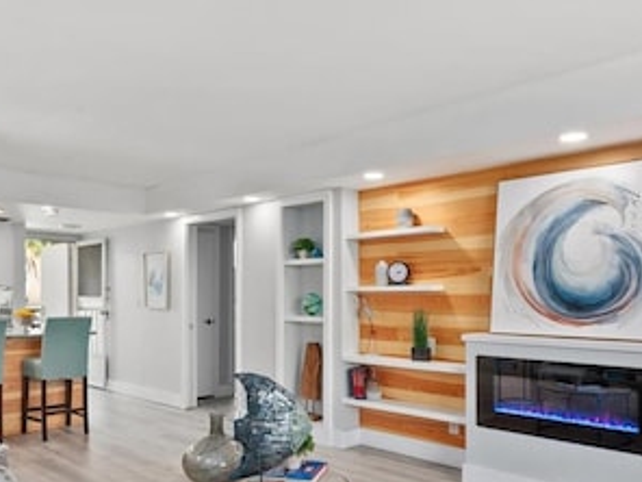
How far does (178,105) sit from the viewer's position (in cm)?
405

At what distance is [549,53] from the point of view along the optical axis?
3234 mm

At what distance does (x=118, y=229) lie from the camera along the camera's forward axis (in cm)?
801

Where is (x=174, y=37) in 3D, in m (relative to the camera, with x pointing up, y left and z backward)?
(0.95, 0.69, -3.05)

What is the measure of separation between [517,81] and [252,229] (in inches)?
124

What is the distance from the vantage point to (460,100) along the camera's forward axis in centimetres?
400

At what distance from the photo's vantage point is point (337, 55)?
10.7 ft

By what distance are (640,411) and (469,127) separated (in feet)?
6.37

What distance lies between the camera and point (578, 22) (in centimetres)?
288

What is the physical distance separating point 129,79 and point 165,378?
435 centimetres

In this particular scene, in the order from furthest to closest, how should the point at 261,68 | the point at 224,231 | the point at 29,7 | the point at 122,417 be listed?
the point at 224,231
the point at 122,417
the point at 261,68
the point at 29,7

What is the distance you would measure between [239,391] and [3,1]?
4332 mm

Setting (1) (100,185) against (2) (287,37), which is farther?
(1) (100,185)

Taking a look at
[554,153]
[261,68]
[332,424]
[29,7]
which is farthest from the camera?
[332,424]

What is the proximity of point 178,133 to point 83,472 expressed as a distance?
8.28 feet

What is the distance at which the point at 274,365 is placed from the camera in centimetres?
576

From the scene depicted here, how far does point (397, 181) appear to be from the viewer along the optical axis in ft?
16.2

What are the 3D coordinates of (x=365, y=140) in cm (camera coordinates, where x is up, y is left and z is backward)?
(71, -32, -461)

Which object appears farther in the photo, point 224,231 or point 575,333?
point 224,231

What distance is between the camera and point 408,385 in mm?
4939

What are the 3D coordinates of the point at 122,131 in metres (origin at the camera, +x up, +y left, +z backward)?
(0.78, 1.45, -4.64)

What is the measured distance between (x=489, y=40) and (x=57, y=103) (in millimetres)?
2589

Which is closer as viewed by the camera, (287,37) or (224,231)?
(287,37)
